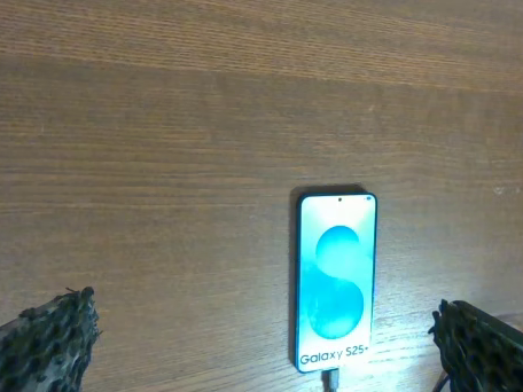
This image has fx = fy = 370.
Prompt: What's the biggest dimension of the close phone? Don't use digits.
Response: Sixteen centimetres

Prompt: If I'm looking through this camera, how far away is the close phone? Don't use digits.
Response: Thirty-two centimetres

